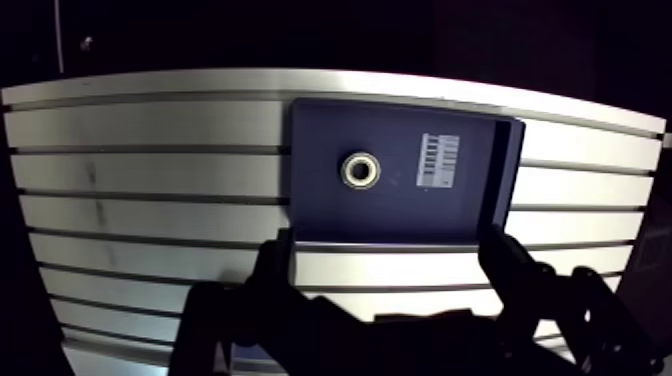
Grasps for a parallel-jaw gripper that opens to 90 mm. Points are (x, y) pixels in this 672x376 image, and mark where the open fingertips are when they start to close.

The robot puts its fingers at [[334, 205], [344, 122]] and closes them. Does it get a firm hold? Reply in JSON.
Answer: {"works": false, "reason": "slips"}

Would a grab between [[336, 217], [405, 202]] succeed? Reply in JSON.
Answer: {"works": false, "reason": "misses"}

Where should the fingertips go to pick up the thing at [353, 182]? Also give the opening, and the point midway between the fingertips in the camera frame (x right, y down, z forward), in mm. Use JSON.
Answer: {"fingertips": [[331, 180], [387, 156]], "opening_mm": 54, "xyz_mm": [34, -21, 343]}

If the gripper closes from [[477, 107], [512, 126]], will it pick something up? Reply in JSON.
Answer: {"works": false, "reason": "finger_hits_object"}

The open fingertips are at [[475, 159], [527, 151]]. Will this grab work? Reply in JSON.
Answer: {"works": true}

